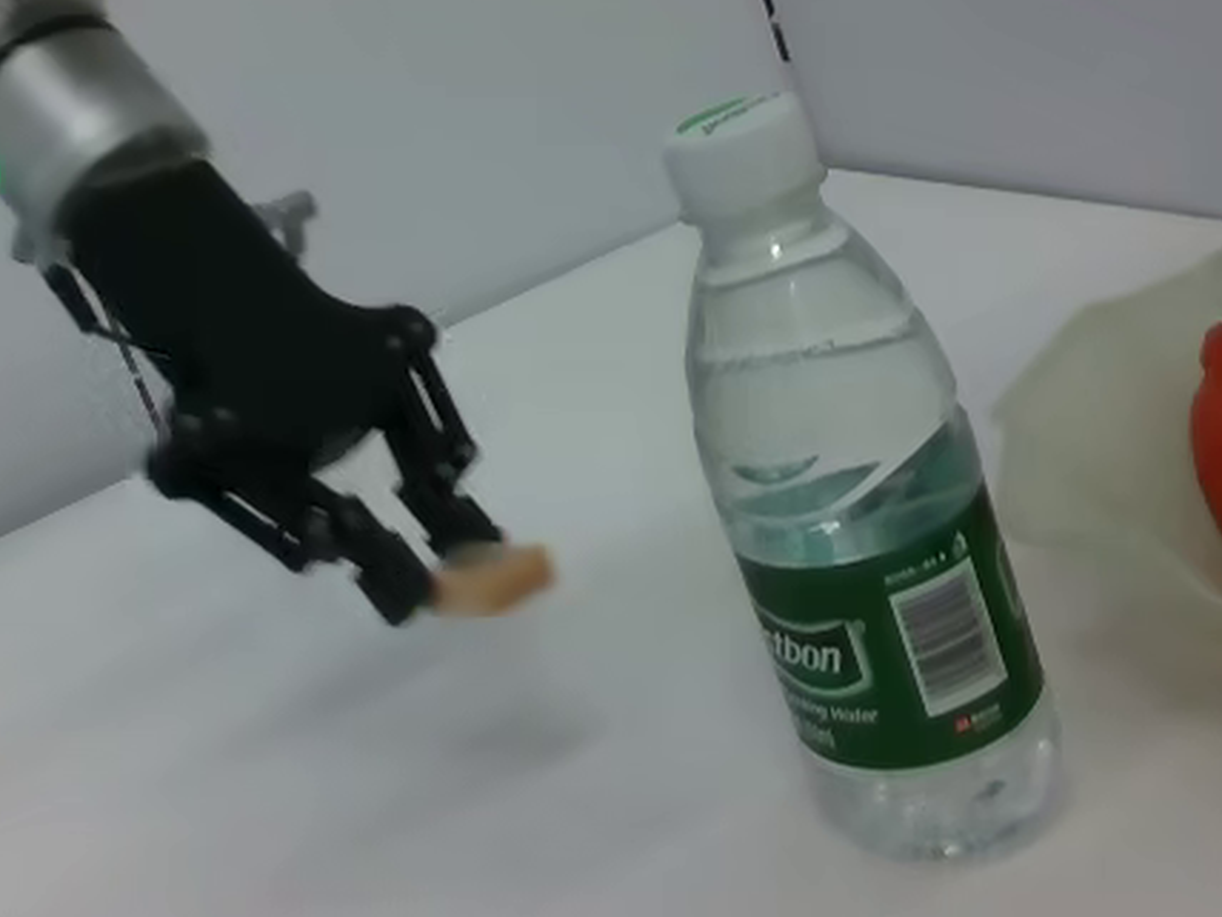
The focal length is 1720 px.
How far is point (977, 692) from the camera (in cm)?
38.9
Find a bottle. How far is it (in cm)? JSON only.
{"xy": [829, 424], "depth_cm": 37.5}
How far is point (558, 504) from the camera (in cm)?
67.5
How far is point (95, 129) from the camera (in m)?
0.45
